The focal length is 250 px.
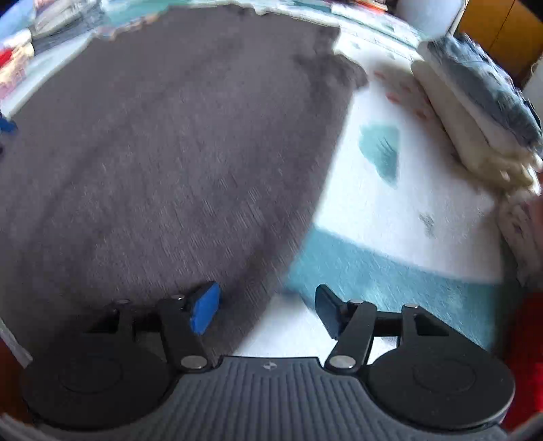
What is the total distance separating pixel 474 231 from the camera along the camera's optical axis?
24.4 centimetres

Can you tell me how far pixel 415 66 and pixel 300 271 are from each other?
0.49 m

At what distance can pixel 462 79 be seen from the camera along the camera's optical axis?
0.24m

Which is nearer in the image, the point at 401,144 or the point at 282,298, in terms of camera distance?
the point at 282,298

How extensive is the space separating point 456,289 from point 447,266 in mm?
28

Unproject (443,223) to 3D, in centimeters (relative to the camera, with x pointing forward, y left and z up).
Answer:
(24.0, -19.9, 0.7)

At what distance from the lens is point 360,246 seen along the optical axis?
8.31 inches

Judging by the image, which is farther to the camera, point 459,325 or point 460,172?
point 460,172

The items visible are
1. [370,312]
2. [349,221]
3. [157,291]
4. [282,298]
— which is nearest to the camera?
[370,312]

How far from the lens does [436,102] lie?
1.071 ft

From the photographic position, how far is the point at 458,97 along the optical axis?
0.27 meters

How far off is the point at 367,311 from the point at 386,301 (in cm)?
12.8

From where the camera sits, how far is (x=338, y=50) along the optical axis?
0.39m

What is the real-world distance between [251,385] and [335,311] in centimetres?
5.8

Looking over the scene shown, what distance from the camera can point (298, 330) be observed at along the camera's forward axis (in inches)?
6.80

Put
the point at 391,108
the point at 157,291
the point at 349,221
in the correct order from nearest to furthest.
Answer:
the point at 157,291, the point at 349,221, the point at 391,108

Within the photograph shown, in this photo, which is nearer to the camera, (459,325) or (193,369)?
(193,369)

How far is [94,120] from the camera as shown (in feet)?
0.73

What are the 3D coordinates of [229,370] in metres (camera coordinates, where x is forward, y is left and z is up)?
(0.054, 0.010, -0.035)

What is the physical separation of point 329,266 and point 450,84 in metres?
0.36

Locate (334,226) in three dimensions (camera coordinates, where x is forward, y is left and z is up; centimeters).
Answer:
(21.5, -5.6, 0.2)

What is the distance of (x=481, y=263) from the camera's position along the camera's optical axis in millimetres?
225

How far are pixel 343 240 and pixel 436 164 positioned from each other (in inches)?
8.00
